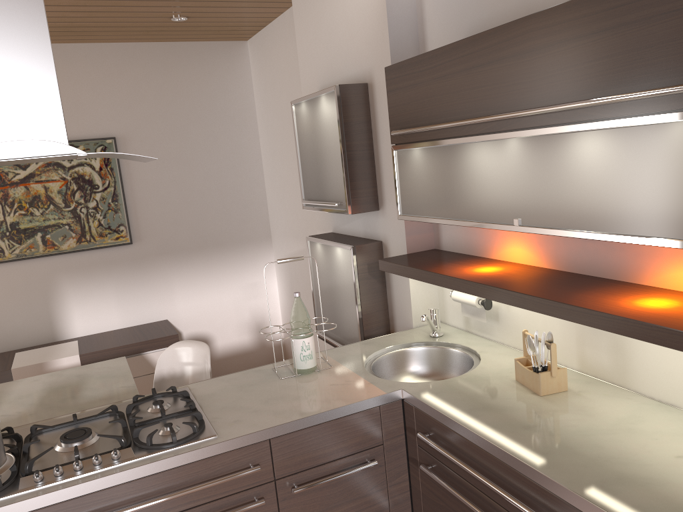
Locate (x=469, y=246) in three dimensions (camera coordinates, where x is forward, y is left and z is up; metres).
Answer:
(2.50, -0.54, 0.04)

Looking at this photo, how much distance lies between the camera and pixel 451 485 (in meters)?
1.87

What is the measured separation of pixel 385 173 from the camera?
9.01ft

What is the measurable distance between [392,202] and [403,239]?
18cm

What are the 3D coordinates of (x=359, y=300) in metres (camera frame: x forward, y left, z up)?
(2.87, -0.09, -0.22)

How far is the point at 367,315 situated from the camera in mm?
2898

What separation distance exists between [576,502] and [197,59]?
4.15 meters

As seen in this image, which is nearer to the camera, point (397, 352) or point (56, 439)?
point (56, 439)

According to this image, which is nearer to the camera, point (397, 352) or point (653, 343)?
point (653, 343)

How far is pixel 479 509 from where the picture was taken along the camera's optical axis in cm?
169

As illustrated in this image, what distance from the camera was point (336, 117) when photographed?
2.76m

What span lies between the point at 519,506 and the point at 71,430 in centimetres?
140

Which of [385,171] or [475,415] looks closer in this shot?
[475,415]

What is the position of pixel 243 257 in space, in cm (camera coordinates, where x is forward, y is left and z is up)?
(488, 81, -1)

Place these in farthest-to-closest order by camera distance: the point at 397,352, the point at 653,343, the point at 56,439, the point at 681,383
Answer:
the point at 397,352 → the point at 56,439 → the point at 681,383 → the point at 653,343

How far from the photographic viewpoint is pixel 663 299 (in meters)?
1.59

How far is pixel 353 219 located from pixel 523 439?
1.71 meters

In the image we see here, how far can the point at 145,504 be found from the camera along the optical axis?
1.69 m

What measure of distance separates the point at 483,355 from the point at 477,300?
219mm

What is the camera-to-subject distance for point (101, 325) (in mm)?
4470

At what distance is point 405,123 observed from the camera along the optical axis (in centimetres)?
222

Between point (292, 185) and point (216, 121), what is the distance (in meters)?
0.91

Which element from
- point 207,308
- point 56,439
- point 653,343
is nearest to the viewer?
point 653,343
